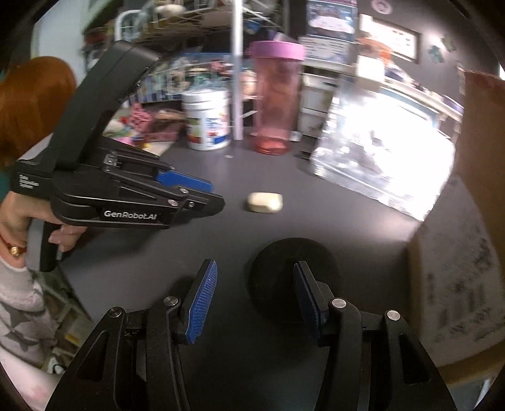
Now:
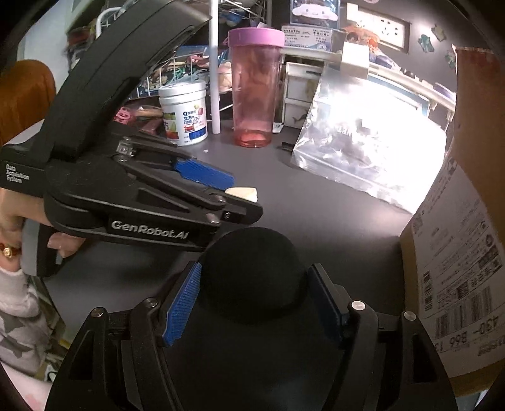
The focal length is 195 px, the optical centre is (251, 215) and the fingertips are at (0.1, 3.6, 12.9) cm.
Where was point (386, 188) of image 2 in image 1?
[396, 197]
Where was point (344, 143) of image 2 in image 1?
[357, 153]
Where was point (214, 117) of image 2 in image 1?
[236, 124]
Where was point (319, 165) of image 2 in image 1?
[335, 173]
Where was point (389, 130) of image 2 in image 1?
[400, 141]
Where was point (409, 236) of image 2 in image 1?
[415, 241]
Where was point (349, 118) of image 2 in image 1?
[362, 129]
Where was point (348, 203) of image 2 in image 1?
[361, 210]
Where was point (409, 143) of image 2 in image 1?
[418, 154]
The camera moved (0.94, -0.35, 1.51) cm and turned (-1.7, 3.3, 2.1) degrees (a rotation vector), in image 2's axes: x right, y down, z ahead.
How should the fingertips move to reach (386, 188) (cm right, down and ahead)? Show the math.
In image 1: (396, 197)
Lens distortion: too large to triangulate
Estimated depth ~ 19.4 cm
Right of the camera ~ 16.4 cm
Down from the camera ~ -3.4 cm
Offset = (right, down, depth) - fingertips = (16.4, -3.4, 19.4) - (0.1, 3.6, 12.9) = (16.3, -7.0, 6.5) cm
Would closing now pinch that exact spot? no
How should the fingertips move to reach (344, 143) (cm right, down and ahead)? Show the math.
In image 1: (357, 153)
Lens distortion: too large to triangulate
Estimated depth ~ 21.5 cm
Right of the camera ~ 11.7 cm
Down from the camera ~ -9.2 cm
Offset = (right, down, depth) - fingertips = (11.7, -9.2, 21.5) - (0.1, 3.6, 12.9) = (11.6, -12.8, 8.6) cm
Would closing now pinch that exact spot? no
